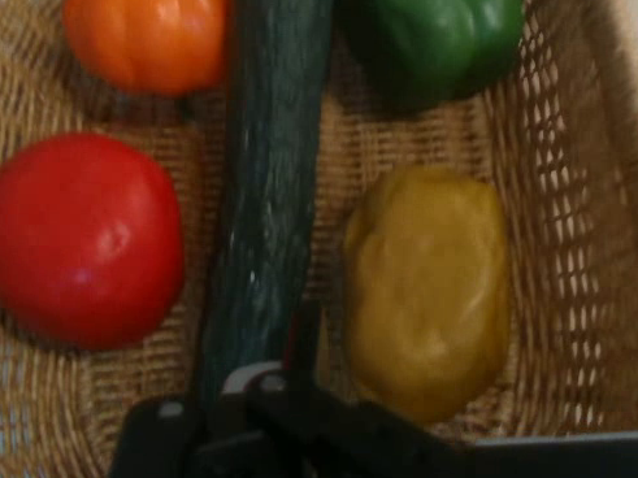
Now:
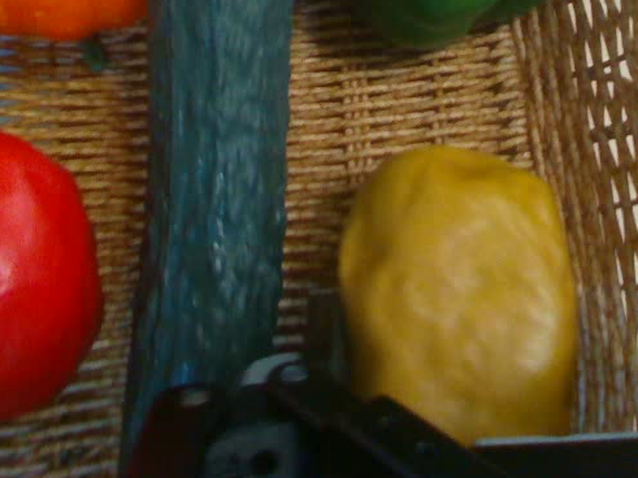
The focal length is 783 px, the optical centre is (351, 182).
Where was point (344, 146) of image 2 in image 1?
[360, 175]
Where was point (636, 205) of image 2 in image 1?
[569, 217]
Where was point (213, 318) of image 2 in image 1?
[262, 267]
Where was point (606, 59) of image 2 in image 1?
[548, 115]
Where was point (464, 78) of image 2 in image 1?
[448, 130]
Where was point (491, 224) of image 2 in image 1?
[452, 212]
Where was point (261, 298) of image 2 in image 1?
[295, 261]
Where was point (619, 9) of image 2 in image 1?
[556, 81]
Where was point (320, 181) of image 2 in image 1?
[341, 199]
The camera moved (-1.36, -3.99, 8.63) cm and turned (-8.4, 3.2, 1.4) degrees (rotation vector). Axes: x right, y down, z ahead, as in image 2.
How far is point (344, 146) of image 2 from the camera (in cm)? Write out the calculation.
Match in image 1: (360, 175)
Lens distortion: small
Corrected for the turn = (360, 175) rotated by (8.4, -3.2, -1.4) degrees = (314, 59)
Disparity in y = 59 − 146 = -87 px
Pixels from centre = 59 − 182 = -123 px
Depth = (focal length × move down − pixels from centre × move ahead) / disparity = (783 × (-3.99) − (-123) × 8.63) / (-87) = (-3124.17 − (-1061.49)) / (-87) = -2062.68 / (-87) = 23.7 cm
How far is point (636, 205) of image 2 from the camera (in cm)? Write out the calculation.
Match in image 1: (569, 217)
Lens distortion: small
Corrected for the turn = (569, 217) rotated by (8.4, -3.2, -1.4) degrees = (523, 97)
Disparity in x = 523 − 636 = -113 px
Pixels from centre = 523 − 351 = 172 px
Depth = (focal length × move right − pixels from centre × move ahead) / disparity = (783 × (-1.36) − 172 × 8.63) / (-113) = (-1064.88 − 1484.36) / (-113) = -2549.24 / (-113) = 22.6 cm
